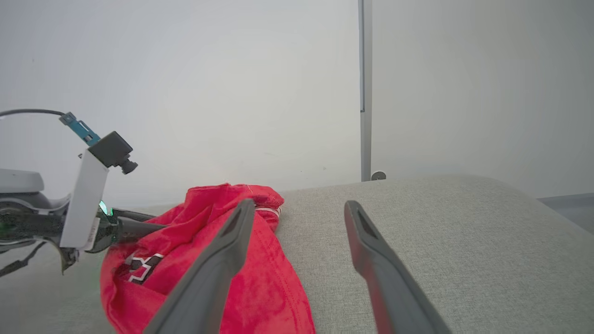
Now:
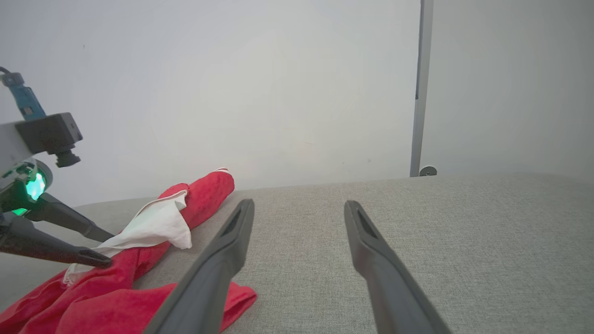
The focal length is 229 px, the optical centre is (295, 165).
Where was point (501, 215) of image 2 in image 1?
[422, 211]
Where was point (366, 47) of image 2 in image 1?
[315, 66]
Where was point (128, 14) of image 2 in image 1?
[82, 31]
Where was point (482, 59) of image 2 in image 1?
[416, 77]
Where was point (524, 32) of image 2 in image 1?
[449, 53]
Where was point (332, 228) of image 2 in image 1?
[280, 232]
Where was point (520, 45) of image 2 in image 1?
[447, 64]
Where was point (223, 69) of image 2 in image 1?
[181, 85]
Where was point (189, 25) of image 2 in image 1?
[145, 43]
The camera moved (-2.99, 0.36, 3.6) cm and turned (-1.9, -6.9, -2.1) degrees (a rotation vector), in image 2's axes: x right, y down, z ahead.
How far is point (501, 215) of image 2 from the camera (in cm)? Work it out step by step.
Same point in image 1: (422, 211)
Lens distortion: too large to triangulate
Depth ~ 26.2 cm
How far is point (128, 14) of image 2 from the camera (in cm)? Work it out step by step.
Same point in image 1: (82, 31)
Lens distortion: too large to triangulate
Depth ~ 47.2 cm
